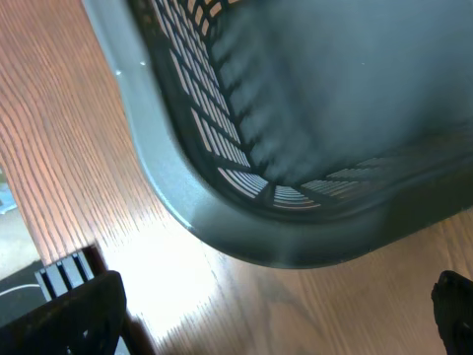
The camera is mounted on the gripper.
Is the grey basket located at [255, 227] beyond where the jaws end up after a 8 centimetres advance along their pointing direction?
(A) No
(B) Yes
A
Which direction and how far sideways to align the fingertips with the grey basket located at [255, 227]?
left 0.8 centimetres
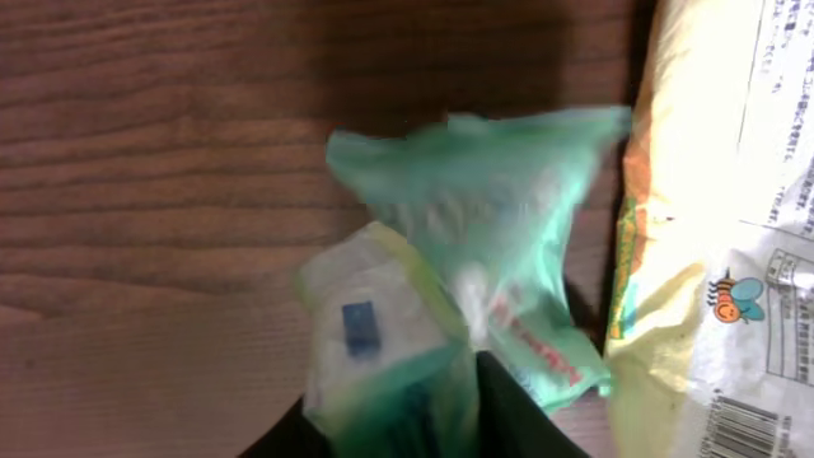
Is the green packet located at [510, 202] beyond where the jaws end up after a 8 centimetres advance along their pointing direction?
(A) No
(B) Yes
A
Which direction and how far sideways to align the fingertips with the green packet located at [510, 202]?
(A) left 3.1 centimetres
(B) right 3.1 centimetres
B
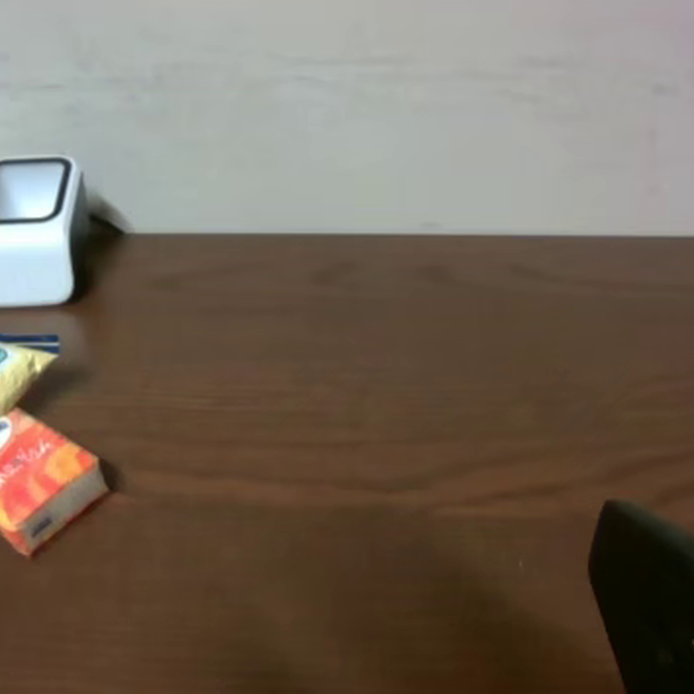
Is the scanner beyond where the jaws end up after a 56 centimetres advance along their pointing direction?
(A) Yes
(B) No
B
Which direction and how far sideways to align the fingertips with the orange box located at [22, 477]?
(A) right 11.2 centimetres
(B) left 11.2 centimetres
B
